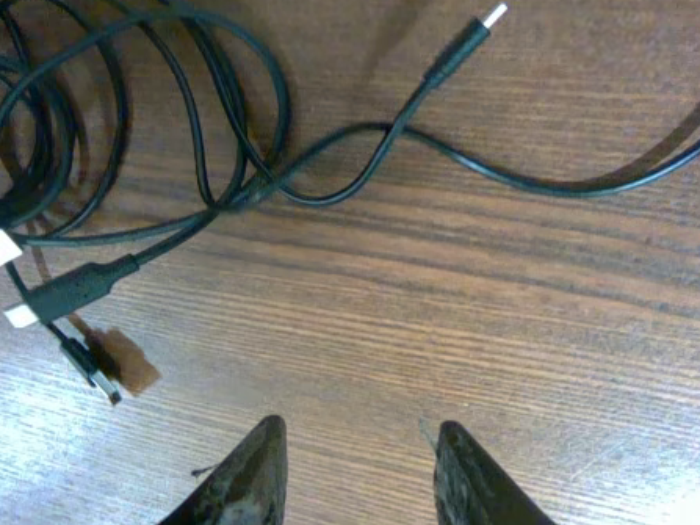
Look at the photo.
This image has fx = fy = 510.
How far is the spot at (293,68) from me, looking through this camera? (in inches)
7.7
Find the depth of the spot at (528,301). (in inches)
6.8
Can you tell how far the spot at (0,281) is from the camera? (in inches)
9.5
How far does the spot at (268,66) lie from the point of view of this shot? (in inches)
7.7
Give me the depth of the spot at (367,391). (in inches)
7.5
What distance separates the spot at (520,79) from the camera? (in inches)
6.8
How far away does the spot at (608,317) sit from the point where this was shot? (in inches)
6.5
